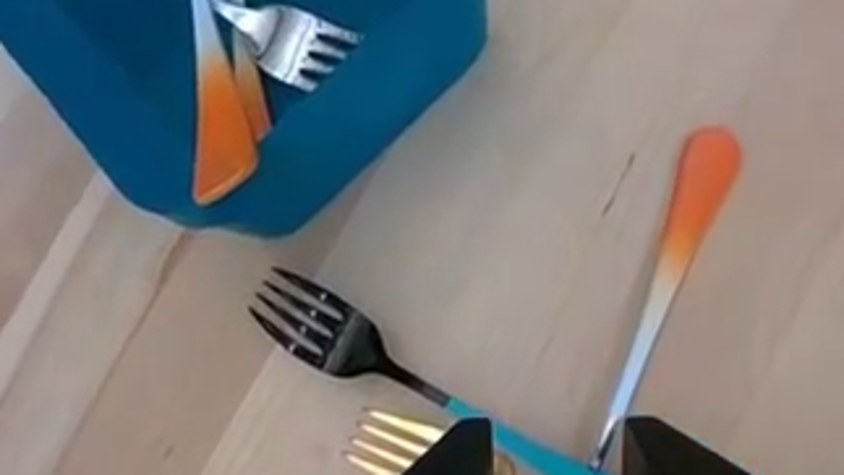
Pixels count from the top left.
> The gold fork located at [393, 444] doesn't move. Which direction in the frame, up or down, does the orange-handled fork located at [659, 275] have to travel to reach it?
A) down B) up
A
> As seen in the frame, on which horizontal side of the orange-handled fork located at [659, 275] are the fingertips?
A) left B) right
A
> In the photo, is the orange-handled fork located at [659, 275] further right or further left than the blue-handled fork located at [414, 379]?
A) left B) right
B
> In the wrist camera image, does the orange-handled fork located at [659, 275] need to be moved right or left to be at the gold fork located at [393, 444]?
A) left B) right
A
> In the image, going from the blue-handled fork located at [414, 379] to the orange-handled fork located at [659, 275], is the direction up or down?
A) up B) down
A
